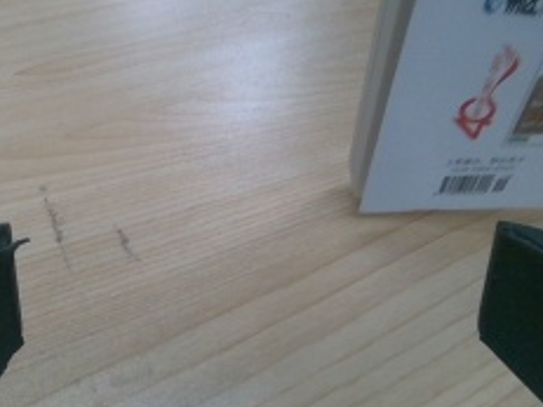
**camera to pixel (x=381, y=405) distance pls**
15.3 cm.

**From this vantage point, how far off is pixel (x=36, y=3)?**
27.9 cm.

**How far away from the viewer does pixel (x=323, y=85) sit?**
26.0 cm.

**Is pixel (x=403, y=351) further away from the camera than pixel (x=349, y=130)?**
No.

**Quick one: depth of pixel (x=153, y=22)?**
28.0 cm.

